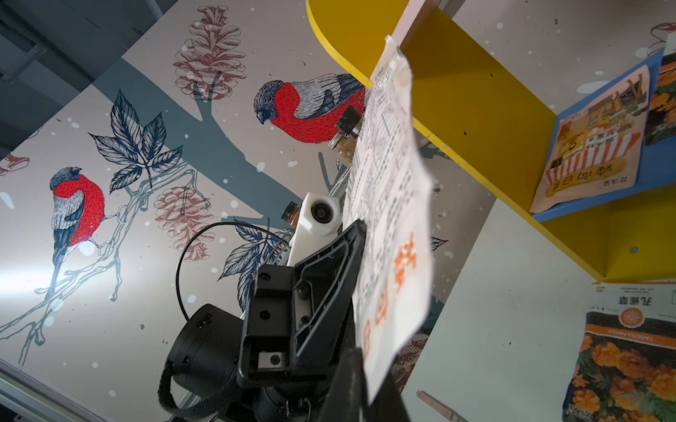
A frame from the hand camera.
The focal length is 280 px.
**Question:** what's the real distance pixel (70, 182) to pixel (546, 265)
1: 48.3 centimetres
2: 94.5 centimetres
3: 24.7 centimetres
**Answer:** 2

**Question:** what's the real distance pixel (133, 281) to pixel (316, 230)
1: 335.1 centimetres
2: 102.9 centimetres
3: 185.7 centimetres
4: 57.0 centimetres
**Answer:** 4

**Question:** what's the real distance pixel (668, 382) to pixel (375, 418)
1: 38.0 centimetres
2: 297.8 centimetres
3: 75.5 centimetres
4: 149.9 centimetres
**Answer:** 1

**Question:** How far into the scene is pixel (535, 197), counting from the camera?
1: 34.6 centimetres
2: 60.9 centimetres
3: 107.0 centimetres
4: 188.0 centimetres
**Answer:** 1

